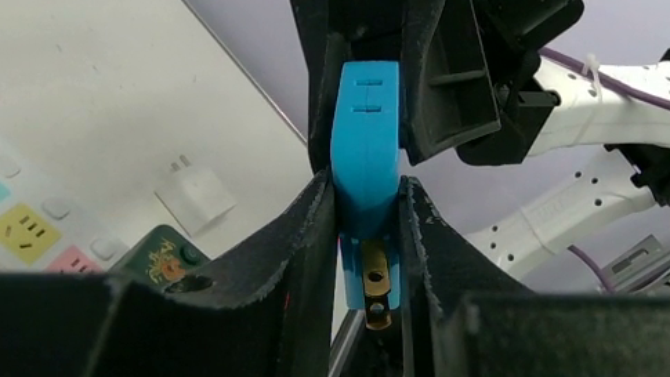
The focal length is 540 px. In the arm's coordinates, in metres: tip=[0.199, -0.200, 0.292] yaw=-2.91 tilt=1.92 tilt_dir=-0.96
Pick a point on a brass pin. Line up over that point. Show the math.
Brass pin: at (377, 272)
Spot straight below the gripper: below the image
Error right in the image ≈ 0.016 m
Error up in the image ≈ -0.012 m, after correcting for the viewing angle (in raw pixels, the point is above the landing spot)
Image right, in the arm's axes = (cos(yaw), sin(yaw)) = (cos(-2.91), sin(-2.91)) = (-0.973, -0.230)
Image up, in the arm's axes = (-sin(yaw), cos(yaw)) = (0.230, -0.973)
Move = error right × image right + error up × image up = 0.016 × (-0.973, -0.230) + (-0.012) × (0.230, -0.973) = (-0.018, 0.008) m
Target = tip + move = (0.199, -0.200) + (-0.018, 0.008) = (0.181, -0.192) m
Length of the move = √((-0.018)² + 0.008²) = 0.01970 m
Already lined up (within 0.02 m)? 0.01970 < 0.02, so yes
